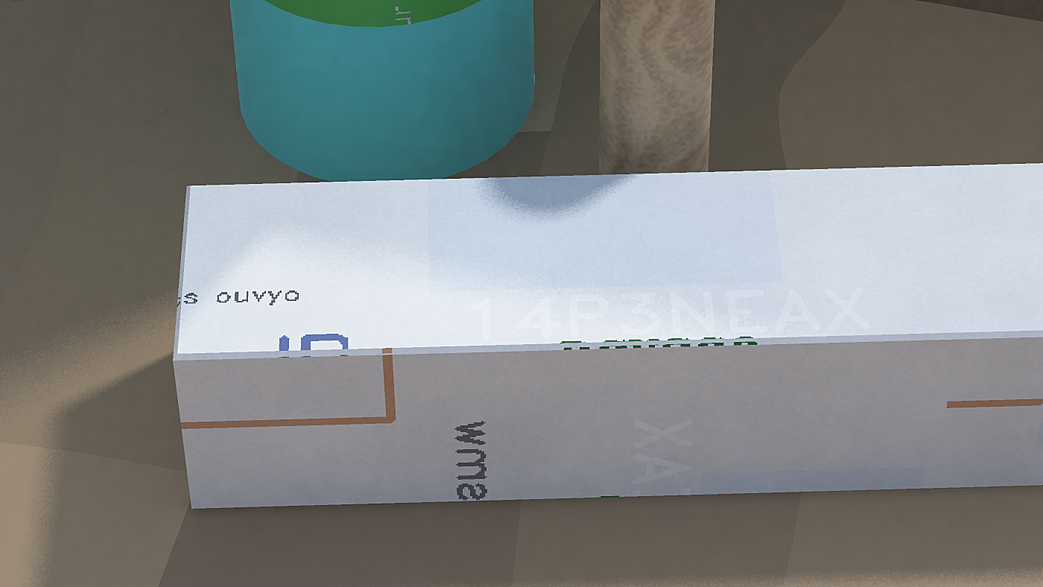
Straight-line distance, pixel x=574, y=124 to pixel x=401, y=334? I need it in mm. Leave out the unit. Answer: 110
So how far away from us is pixel x=401, y=334 in this picture? I need it in mm. Leave out the unit. Answer: 511
Along the viewing direction, how far away is pixel x=266, y=6? I need it in mm. Leave out the unit. Answer: 576
At what distance from the camera does pixel x=714, y=381 appear? I need it in mm. Leave out the unit. Answer: 515
